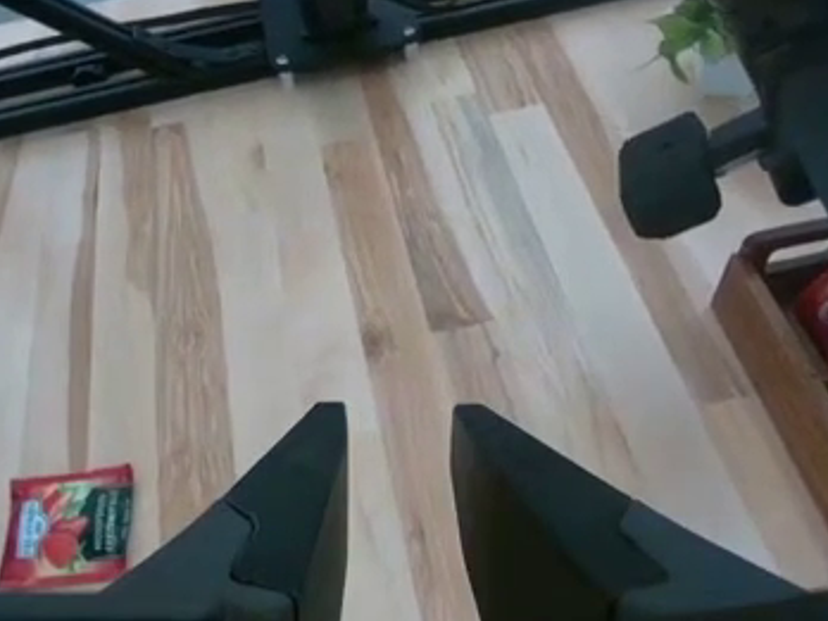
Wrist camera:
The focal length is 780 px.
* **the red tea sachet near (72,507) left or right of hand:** left
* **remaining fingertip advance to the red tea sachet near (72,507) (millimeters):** 275
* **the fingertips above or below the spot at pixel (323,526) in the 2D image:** above
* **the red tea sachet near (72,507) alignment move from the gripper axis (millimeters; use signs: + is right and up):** [-157, -212]
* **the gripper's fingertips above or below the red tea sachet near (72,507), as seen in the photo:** above
